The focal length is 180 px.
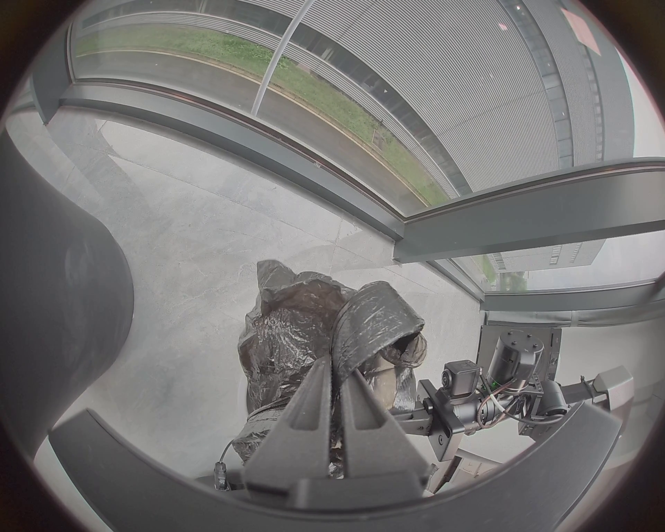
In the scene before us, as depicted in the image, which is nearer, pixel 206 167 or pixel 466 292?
pixel 206 167

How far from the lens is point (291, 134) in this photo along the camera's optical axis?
405 millimetres

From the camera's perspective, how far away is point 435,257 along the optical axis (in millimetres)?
575

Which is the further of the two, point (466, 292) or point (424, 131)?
point (466, 292)

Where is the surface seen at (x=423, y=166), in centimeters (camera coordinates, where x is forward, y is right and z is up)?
(42.2, 24.7, 27.8)

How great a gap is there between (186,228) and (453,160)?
66.5 cm

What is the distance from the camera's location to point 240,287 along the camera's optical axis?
0.38m

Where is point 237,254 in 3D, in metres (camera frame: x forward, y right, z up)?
(0.384, -0.221, 0.029)

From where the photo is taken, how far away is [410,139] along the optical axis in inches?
14.06

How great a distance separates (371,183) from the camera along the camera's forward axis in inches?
21.42

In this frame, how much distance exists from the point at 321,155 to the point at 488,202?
516mm

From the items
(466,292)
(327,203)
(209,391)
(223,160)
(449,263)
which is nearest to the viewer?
(209,391)

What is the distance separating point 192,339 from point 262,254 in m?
0.25

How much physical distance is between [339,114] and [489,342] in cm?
218.4

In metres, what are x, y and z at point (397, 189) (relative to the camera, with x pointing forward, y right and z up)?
(0.542, 0.211, 0.254)

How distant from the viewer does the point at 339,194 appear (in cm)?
50.6

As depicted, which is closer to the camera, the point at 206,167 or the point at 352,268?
the point at 206,167

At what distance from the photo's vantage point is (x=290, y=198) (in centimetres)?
46.9

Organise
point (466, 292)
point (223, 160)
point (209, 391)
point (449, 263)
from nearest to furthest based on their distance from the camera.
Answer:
point (209, 391) < point (223, 160) < point (449, 263) < point (466, 292)

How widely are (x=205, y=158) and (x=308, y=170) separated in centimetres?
27.2

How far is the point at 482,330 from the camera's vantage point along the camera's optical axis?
1479 millimetres

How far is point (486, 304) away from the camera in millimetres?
1413

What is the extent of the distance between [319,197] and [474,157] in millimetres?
443
